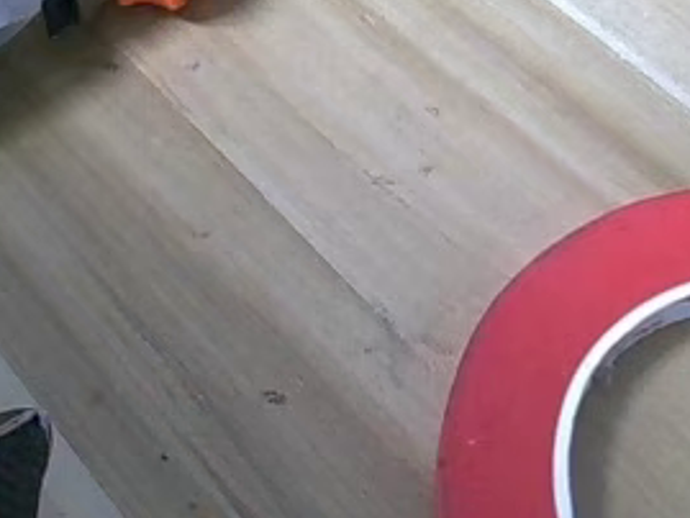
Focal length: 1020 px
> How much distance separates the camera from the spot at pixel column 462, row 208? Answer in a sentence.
It's roughly 196 millimetres from the lens.
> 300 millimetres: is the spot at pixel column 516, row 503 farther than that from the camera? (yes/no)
No
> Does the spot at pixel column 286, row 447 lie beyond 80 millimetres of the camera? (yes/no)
Yes
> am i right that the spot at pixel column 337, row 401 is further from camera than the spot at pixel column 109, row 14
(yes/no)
No
